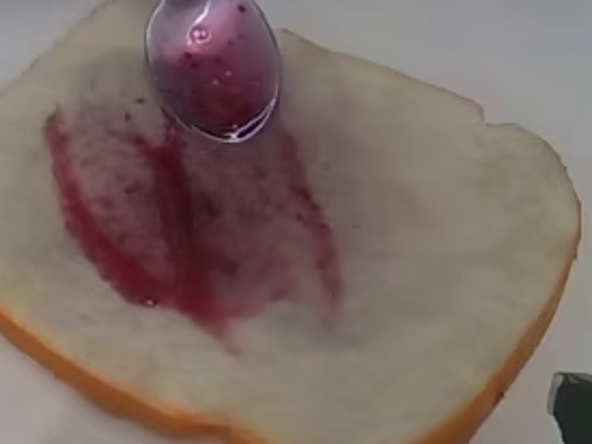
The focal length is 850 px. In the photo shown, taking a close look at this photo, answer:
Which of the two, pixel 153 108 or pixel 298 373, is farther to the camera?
pixel 153 108

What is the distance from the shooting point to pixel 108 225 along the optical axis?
0.166m

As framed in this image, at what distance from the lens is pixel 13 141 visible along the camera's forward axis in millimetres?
184

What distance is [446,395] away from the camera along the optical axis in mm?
140

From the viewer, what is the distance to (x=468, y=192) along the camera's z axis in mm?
174

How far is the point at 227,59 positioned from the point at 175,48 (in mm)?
12

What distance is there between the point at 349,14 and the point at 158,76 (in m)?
0.065

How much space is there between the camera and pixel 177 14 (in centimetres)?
19.2

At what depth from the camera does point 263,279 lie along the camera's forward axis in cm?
15.8

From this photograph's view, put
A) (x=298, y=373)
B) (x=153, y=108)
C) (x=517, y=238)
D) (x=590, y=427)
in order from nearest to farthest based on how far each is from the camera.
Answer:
(x=590, y=427) → (x=298, y=373) → (x=517, y=238) → (x=153, y=108)

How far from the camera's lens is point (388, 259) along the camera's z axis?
0.529 ft

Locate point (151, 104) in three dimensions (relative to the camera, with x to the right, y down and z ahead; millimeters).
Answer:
(-32, -26, 193)

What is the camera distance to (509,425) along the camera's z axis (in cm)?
14.9

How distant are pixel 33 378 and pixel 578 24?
0.532 feet

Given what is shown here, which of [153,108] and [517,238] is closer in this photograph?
[517,238]

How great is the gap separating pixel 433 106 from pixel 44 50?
4.19 inches

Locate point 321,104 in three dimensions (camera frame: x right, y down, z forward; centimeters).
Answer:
(0.5, -2.5, 19.3)

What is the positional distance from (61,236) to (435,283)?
0.072m

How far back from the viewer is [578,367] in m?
0.158

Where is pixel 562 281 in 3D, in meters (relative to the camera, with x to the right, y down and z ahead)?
(0.048, 0.011, 0.160)

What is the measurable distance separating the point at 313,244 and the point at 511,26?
3.93 inches

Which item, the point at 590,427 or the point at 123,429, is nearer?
the point at 590,427

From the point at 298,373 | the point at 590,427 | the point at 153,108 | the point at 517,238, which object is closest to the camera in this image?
the point at 590,427
